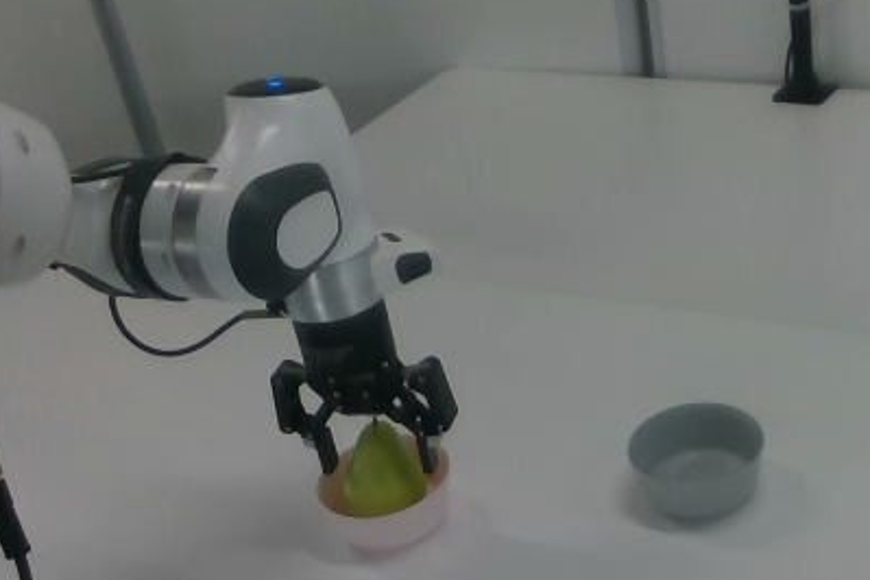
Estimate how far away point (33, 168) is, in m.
0.700
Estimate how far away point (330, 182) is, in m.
0.975
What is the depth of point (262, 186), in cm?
90.5
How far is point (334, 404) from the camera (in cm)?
109.8
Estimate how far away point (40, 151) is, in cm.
71.0
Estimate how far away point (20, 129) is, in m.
0.705
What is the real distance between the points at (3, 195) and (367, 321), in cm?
38.7
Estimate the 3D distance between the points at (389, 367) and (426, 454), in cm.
8.7
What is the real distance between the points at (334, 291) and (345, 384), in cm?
10.9
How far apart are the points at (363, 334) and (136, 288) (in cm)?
17.7
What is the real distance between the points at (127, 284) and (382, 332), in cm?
20.3
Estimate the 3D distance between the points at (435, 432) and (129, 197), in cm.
32.3
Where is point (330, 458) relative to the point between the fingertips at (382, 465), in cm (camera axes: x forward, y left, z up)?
0.1, 4.6, 0.6
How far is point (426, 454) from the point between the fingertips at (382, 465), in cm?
5.3
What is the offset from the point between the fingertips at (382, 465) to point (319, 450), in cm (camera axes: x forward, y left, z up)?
-1.1, 5.2, 1.4
